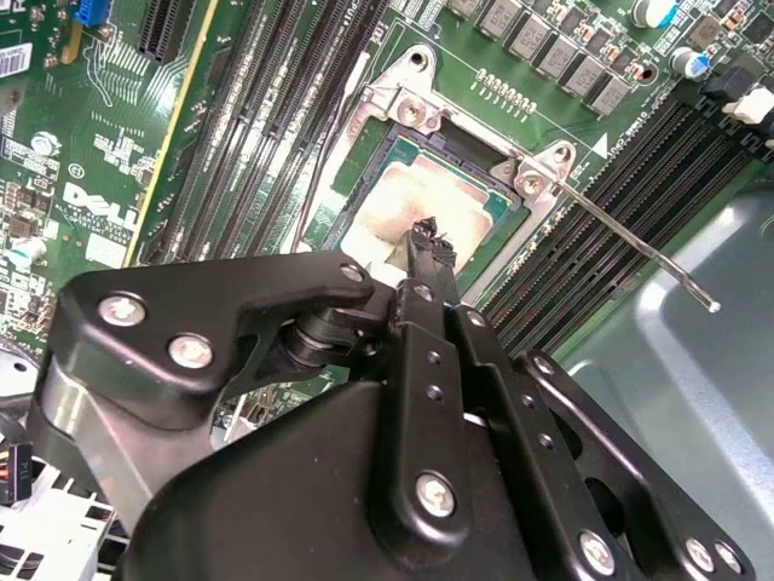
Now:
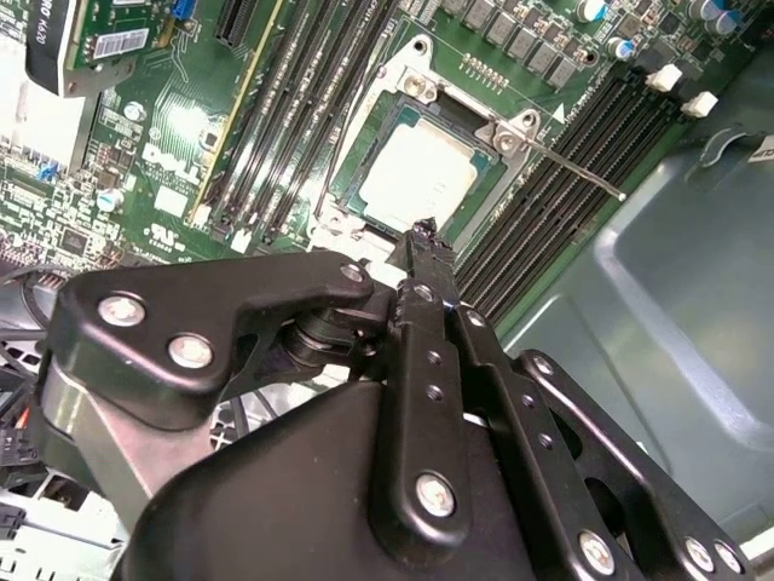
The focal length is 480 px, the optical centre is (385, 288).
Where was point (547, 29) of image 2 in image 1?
[591, 37]
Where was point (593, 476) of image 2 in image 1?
on the gripper
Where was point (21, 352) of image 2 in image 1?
out of view
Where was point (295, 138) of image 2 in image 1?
[257, 178]
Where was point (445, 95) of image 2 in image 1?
[452, 124]
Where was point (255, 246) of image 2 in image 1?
hidden
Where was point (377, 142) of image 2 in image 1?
[364, 182]
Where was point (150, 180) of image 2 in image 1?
[77, 227]
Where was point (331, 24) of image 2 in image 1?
[298, 31]
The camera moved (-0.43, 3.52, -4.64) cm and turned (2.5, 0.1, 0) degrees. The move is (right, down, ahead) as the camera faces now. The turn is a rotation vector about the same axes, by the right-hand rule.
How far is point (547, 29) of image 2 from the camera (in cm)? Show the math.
Same point in image 1: (591, 37)
Lens distortion: small
Without the rotation = (591, 37) rotated by (-2.5, -0.1, 0) degrees = (586, 63)
Parallax in x = 586 − 547 = 39 px
Pixels from centre = 586 − 385 = 201 px
Depth = (focal length × move right − pixels from centre × move ahead) / parallax = (480 × (-0.43) − 201 × (-4.64)) / 39 = (-206.4 − (-932.64)) / 39 = 726.24 / 39 = 18.6 cm
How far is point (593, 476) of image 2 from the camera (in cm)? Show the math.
Same point in image 1: it moves with the camera, so can't triangulate
Estimated depth ≈ 10.1 cm
